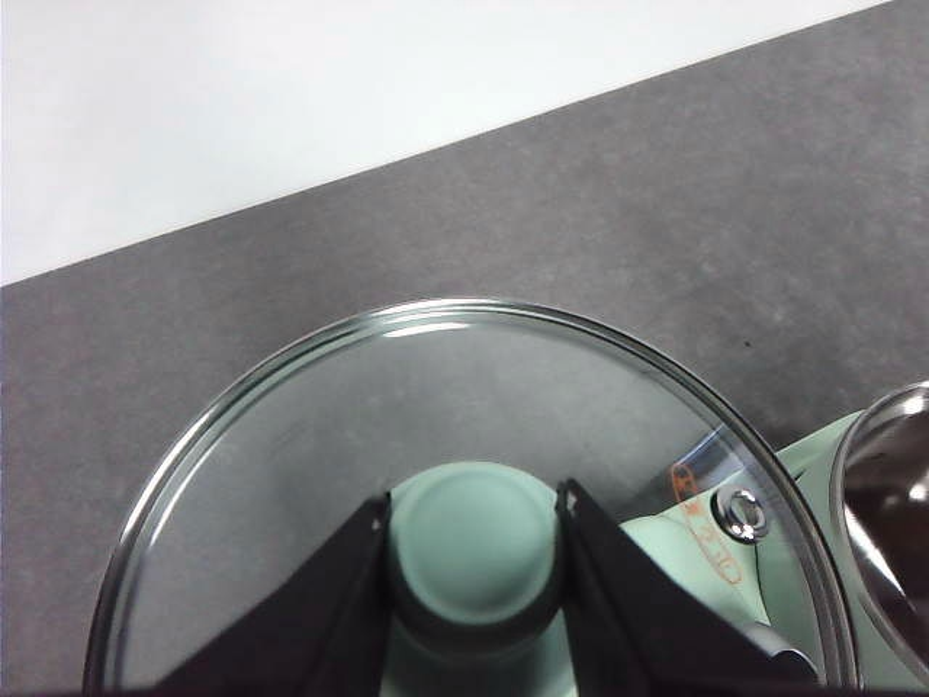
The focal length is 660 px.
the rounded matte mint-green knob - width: 2.6 cm
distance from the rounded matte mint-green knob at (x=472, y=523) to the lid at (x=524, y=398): 7.0 cm
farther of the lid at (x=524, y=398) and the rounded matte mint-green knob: the lid
